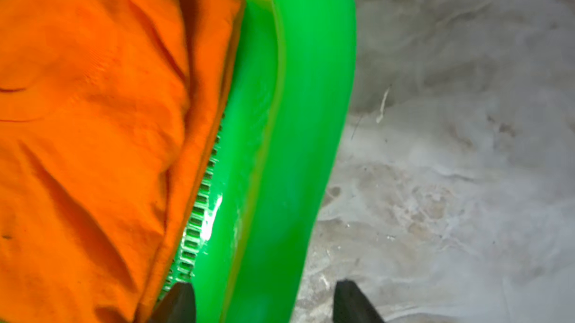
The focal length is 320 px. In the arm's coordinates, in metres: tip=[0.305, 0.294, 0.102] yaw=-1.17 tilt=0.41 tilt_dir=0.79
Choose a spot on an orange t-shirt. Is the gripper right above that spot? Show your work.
Orange t-shirt: pixel (23, 91)
Where the gripper would land: (267, 297)
Offset right in the image ≈ -0.133 m
Offset up in the image ≈ 0.056 m
Image right, in the arm's axes = (cos(yaw), sin(yaw)) = (cos(-1.17), sin(-1.17)) = (0.390, -0.921)
Image up, in the arm's axes = (-sin(yaw), cos(yaw)) = (0.921, 0.390)
Move = offset right × image right + offset up × image up = -0.133 × (0.390, -0.921) + 0.056 × (0.921, 0.390) = (0.000, 0.144) m
Target = tip + move = (0.305, 0.294) + (0.000, 0.144) = (0.305, 0.438) m
Distance to move = √(0.000² + 0.144²) = 0.144 m
Lined up (within 0.02 m)? 0.144 ≥ 0.02, so no
